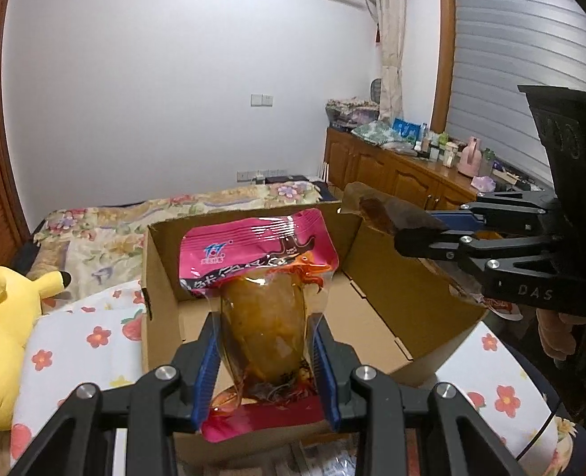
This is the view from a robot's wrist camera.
point (404, 106)-point (486, 190) closer to camera = point (486, 190)
viewer distance to point (268, 169) (m) = 2.17
point (286, 135) depth (m) = 2.07
